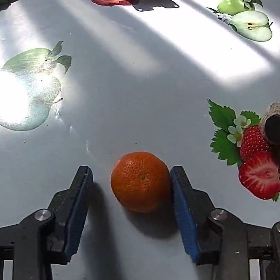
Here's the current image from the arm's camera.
Along the camera's viewing axis, the small round orange tangerine located at (140, 182) is 10.4 cm out.
From where the picture was taken, the spot at pixel (200, 10) is about 23.6 cm away.
As the crow flies, the spot at pixel (83, 43) to the small round orange tangerine located at (140, 182) is 14.4 cm.
The spot at pixel (209, 67) has a depth from the camera of 18.2 cm.
